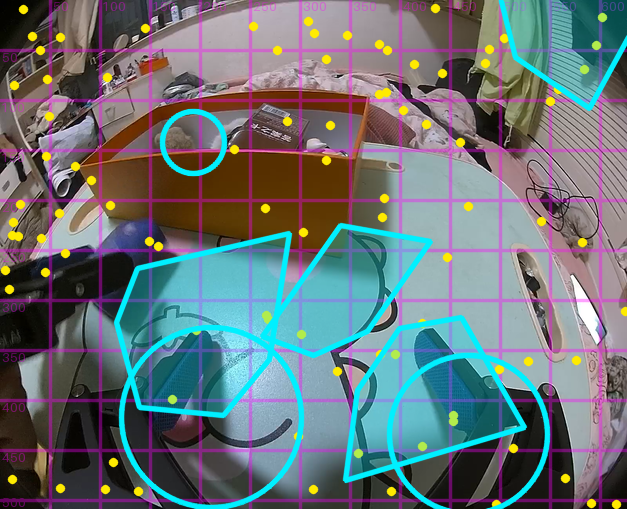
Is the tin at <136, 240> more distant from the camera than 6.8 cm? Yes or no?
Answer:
yes
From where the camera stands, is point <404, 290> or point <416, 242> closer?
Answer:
point <404, 290>
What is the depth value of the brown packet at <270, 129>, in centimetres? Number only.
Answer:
13.7
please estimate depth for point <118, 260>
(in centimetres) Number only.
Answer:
8.8
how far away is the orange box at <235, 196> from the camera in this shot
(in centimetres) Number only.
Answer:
12.3
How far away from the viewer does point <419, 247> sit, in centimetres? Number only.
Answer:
14.8
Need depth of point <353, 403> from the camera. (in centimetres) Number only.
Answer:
9.2
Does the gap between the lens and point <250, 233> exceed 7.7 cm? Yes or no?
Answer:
yes
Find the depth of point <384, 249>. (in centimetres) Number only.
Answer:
14.6
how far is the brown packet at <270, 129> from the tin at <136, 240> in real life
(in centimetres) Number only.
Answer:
10.7
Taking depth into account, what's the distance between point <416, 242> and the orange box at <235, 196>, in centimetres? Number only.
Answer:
11.6
